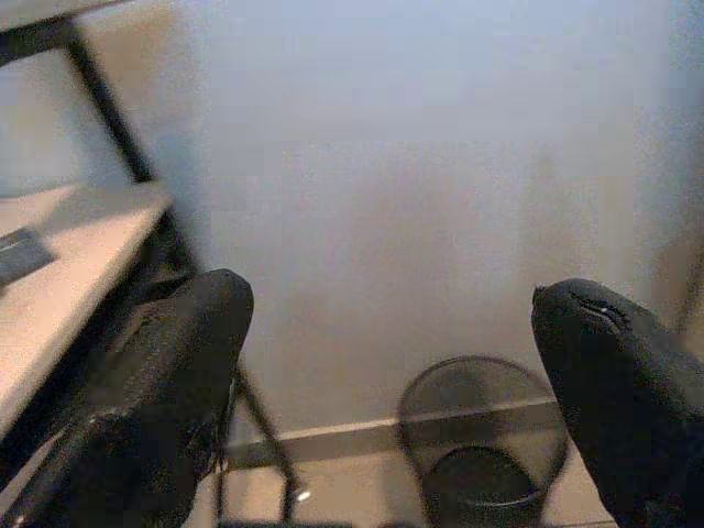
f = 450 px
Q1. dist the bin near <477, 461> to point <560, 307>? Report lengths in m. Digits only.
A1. 0.869

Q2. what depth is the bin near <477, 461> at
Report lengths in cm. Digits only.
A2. 85.3

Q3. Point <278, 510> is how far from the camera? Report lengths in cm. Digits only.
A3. 82.7

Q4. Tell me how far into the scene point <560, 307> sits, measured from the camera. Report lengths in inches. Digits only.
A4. 3.4

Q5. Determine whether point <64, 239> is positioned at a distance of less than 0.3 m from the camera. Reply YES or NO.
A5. NO

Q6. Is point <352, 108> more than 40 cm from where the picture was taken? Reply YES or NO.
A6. YES

